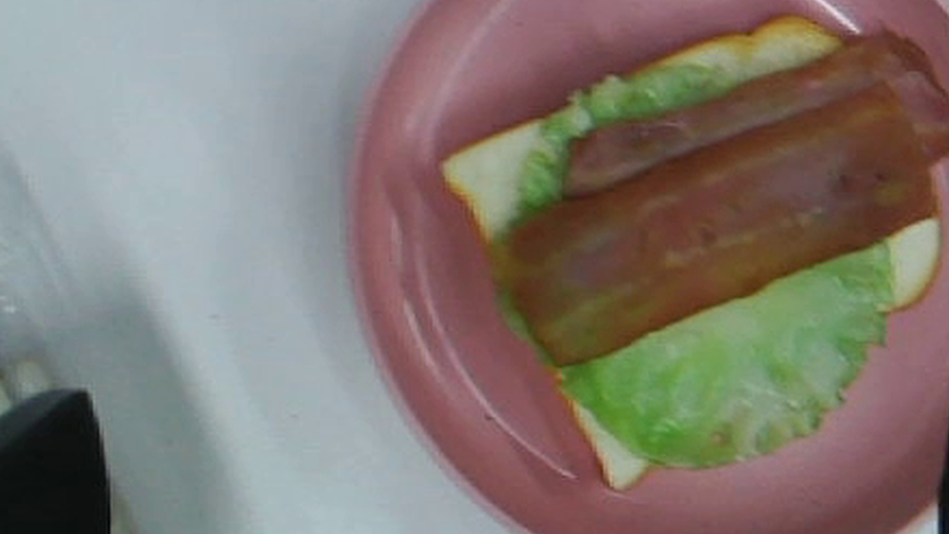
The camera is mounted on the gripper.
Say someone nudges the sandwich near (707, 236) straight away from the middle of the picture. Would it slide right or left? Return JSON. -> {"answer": "right"}
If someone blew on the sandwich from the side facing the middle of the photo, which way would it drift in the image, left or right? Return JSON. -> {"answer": "right"}
